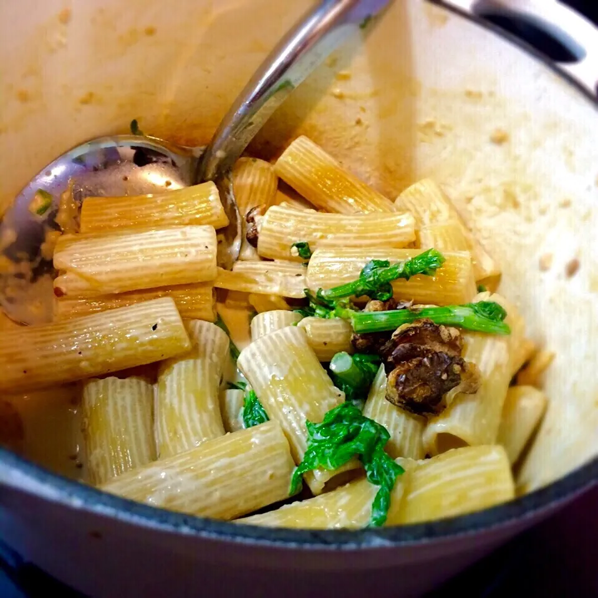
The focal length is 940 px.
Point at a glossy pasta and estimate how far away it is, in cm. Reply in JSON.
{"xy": [154, 209], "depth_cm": 29.2}
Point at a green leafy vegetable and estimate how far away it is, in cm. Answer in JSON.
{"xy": [439, 316], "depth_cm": 26.3}
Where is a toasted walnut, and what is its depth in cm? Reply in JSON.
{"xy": [426, 366], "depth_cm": 24.4}
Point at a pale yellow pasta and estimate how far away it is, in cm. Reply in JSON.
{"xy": [216, 476], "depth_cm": 23.3}
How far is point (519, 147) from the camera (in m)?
0.284
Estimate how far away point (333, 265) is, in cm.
27.6
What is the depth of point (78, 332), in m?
0.263
